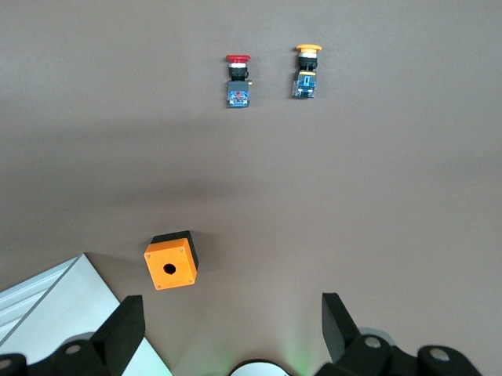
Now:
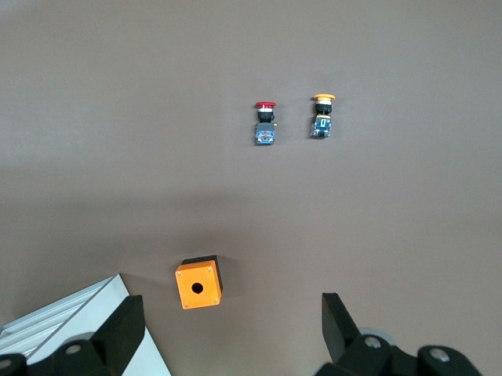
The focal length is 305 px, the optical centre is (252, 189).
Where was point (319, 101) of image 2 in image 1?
[303, 53]
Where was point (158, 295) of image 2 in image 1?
[129, 273]
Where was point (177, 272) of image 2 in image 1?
[146, 254]
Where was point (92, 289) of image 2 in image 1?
[54, 272]
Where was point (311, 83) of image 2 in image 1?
[293, 29]
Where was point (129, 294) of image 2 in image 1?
[97, 273]
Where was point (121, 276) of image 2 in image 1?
[87, 256]
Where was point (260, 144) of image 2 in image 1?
[232, 107]
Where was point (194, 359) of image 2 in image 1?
[174, 331]
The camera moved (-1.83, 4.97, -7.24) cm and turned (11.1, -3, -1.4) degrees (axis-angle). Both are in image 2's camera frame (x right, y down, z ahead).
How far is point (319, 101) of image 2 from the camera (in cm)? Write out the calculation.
Match in image 1: (303, 53)
Lens distortion: small
Without the rotation = (303, 53) rotated by (-11.1, 3, 1.4) degrees = (318, 119)
Disparity in y = 119 - 101 = 18 px
Pixels from centre = 119 - 189 = -70 px
Depth = (focal length × move down - pixels from centre × move ahead) / disparity = (305 × 4.97 - (-70) × (-7.24)) / 18 = (1515.85 - 506.8) / 18 = 1009.05 / 18 = 56.1 cm
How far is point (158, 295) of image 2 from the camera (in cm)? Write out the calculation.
Match in image 1: (129, 273)
Lens distortion: small
Without the rotation = (129, 273) rotated by (-11.1, 3, 1.4) degrees = (136, 335)
Disparity in y = 335 - 295 = 40 px
Pixels from centre = 335 - 189 = 146 px
Depth = (focal length × move down - pixels from centre × move ahead) / disparity = (305 × 4.97 - 146 × (-7.24)) / 40 = (1515.85 - (-1057.04)) / 40 = 2572.89 / 40 = 64.3 cm
